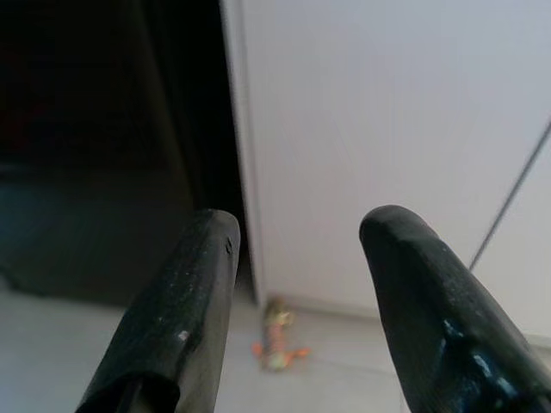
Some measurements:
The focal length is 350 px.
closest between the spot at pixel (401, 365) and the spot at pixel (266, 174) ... the spot at pixel (401, 365)
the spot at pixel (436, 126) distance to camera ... 47.4 cm
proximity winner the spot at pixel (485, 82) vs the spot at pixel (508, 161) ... the spot at pixel (485, 82)
